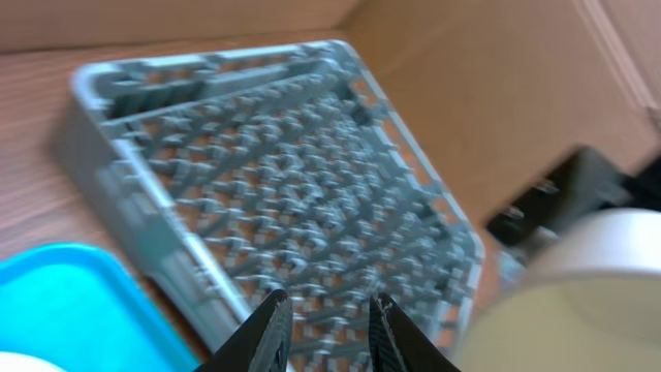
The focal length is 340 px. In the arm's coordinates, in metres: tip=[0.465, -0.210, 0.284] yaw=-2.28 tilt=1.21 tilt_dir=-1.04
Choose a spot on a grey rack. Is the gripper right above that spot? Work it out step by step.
Grey rack: at (253, 186)
Going straight down, the gripper lands: below the image
Gap right in the image ≈ 0.099 m
Gap up in the image ≈ 0.238 m
Image right, in the arm's axes = (cos(yaw), sin(yaw)) = (cos(-2.28), sin(-2.28)) = (-0.651, -0.759)
Image up, in the arm's axes = (-sin(yaw), cos(yaw)) = (0.759, -0.651)
Move = gap right * image right + gap up * image up = 0.099 * (-0.651, -0.759) + 0.238 * (0.759, -0.651) = (0.116, -0.230) m
Goal = tip + move = (0.465, -0.210) + (0.116, -0.230) = (0.581, -0.440) m
Distance to move = sqrt(0.116^2 + (-0.230)^2) = 0.258 m
Lined up (within 0.02 m)? 0.258 >= 0.02, so no
